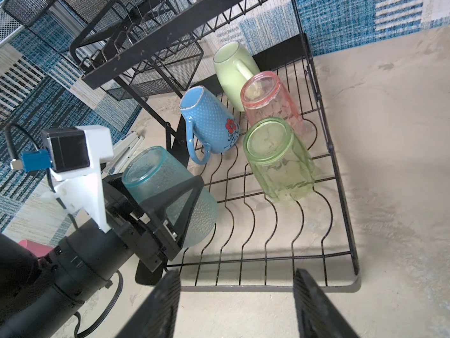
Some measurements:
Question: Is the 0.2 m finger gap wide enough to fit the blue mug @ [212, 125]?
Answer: yes

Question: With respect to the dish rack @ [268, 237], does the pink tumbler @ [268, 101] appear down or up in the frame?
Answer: up

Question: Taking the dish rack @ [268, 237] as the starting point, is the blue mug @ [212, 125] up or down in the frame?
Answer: up

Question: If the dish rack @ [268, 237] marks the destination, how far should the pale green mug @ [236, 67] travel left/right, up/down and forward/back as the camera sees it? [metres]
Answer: 0.046 m right, 0.259 m down and 0.067 m back

